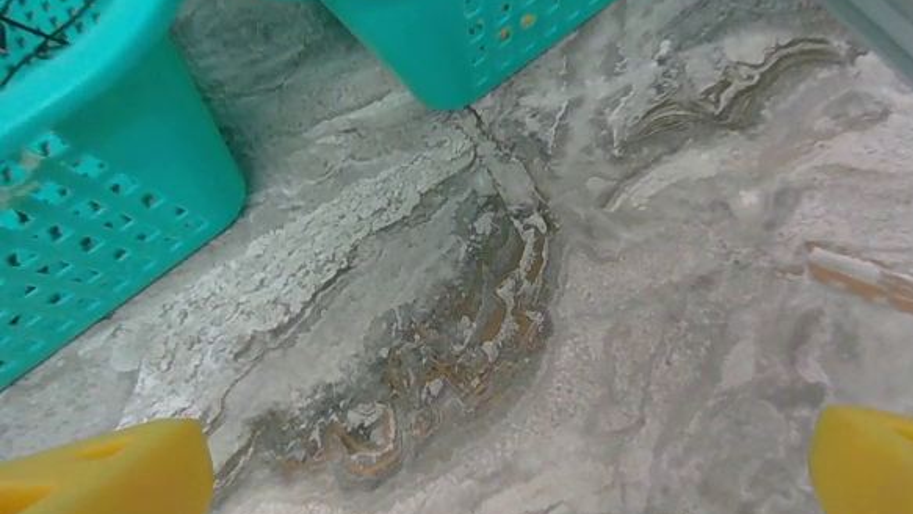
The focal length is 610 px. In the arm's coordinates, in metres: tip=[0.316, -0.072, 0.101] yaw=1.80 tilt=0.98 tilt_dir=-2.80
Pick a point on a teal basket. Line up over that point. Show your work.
Teal basket: at (119, 179)
Spot straight below the gripper: (563, 494)
Offset right in the image: about -0.110 m
Offset up in the image: about 0.076 m
Image right, in the arm's axes = (cos(yaw), sin(yaw)) = (cos(1.80), sin(1.80)) = (-0.227, 0.974)
Image up, in the arm's axes = (-sin(yaw), cos(yaw)) = (-0.974, -0.227)
Move = offset right * image right + offset up * image up = -0.110 * (-0.227, 0.974) + 0.076 * (-0.974, -0.227) = (-0.049, -0.124) m
New position = tip + move = (0.316, -0.072) + (-0.049, -0.124) = (0.267, -0.196) m
Distance to move = sqrt((-0.049)^2 + (-0.124)^2) = 0.133 m
Lined up before moving (within 0.02 m)? 0.133 >= 0.02, so no
